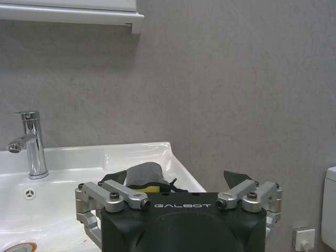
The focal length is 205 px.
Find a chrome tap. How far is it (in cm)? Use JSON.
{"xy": [31, 145], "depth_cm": 56.6}
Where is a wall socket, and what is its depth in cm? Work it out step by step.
Position in the image: (305, 237)
Edge pixels: (292, 239), (314, 239)
Apparent span = 314 - 292 = 22 px
Real span ≈ 9.1 cm
Depth = focal length · real span / apparent span = 205 · 9.1 / 22 = 84.8 cm
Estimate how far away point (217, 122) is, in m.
0.762
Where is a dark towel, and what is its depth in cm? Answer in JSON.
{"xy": [141, 172], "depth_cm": 48.5}
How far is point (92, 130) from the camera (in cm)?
67.8
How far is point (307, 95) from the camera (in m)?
0.822
